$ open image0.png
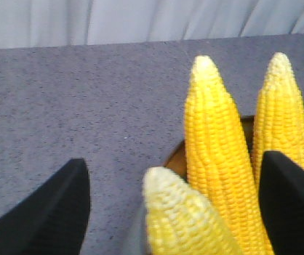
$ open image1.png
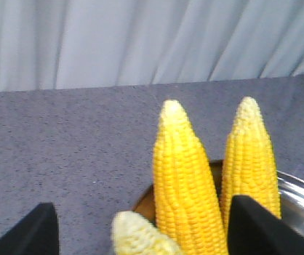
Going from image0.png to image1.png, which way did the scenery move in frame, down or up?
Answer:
down
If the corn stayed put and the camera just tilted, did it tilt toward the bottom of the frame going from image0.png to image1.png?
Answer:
no
